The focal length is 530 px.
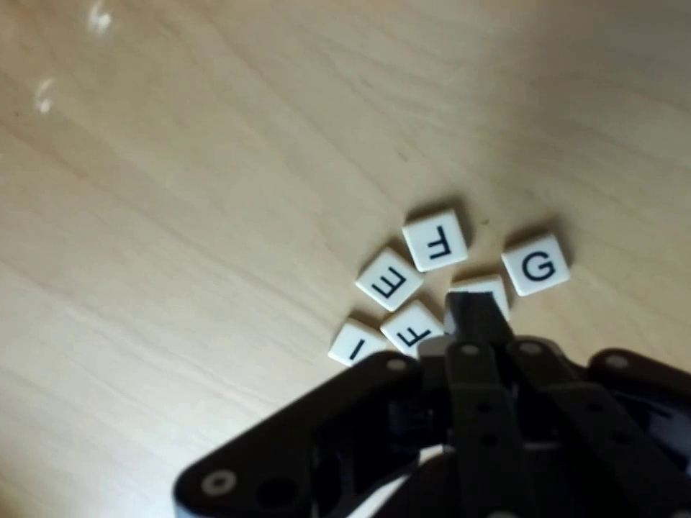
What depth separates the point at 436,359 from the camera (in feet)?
0.431

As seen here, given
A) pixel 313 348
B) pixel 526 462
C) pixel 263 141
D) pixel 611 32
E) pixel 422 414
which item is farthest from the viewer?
pixel 313 348

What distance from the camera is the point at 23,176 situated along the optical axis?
7.76 inches

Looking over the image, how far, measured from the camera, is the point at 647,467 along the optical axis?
0.254 ft

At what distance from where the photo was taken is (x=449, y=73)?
0.160m

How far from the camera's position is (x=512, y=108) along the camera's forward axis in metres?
0.161

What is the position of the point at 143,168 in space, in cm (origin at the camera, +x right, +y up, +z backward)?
(-7.0, 3.1, -18.9)

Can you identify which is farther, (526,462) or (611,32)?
(611,32)

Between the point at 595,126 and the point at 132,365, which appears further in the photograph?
the point at 132,365

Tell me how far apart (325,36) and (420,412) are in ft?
0.369

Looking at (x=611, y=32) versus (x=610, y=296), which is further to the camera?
(x=610, y=296)

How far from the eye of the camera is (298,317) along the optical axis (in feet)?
0.678

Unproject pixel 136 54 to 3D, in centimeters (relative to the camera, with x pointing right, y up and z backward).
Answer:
(-6.6, 6.5, -17.2)

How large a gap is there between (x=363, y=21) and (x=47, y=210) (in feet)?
0.440

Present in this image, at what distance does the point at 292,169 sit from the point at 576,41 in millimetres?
96

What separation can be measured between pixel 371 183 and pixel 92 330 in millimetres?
133

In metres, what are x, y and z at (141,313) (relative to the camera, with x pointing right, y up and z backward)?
(-0.081, -0.022, -0.217)

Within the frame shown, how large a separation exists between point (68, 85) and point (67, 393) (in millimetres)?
137

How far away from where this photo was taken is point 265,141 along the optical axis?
17.8 centimetres

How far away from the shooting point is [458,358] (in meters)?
0.123

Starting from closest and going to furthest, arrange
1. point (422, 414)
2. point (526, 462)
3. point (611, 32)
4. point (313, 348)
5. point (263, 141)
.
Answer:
1. point (526, 462)
2. point (422, 414)
3. point (611, 32)
4. point (263, 141)
5. point (313, 348)

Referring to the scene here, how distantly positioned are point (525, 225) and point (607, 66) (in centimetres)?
5.4

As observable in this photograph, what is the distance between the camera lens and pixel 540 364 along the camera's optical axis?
0.119 meters
